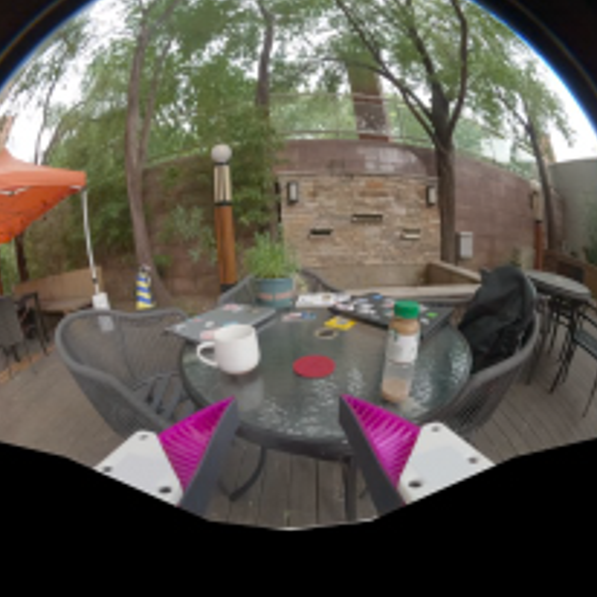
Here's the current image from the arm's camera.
Question: How much further away from here is the dark bag @ x=499, y=314 than the surface at x=410, y=375?
Answer: about 25.3 cm

Question: What's the range from the camera to the surface at x=366, y=189?
Answer: about 333.1 cm

Question: Compute the depth of the surface at x=117, y=314 in camera coordinates.
Answer: about 90.3 cm

Question: Could you estimate how far the white mug @ x=230, y=349 is from the camera?
Answer: about 46.3 cm

Question: Give me the range from the camera to the bottle @ x=404, y=349.
Answer: about 36.0 cm

Question: I'm trying to tell which is farther from the camera, the surface at x=395, y=398 or the surface at x=215, y=134.
Answer: the surface at x=215, y=134

Question: Tell me how far it is between the surface at x=91, y=392 and the dark bag @ x=499, y=314.
Answer: about 130.3 cm

Question: If I'm looking through this camera, how far away is the surface at x=91, y=392?
Answer: about 52.1 cm

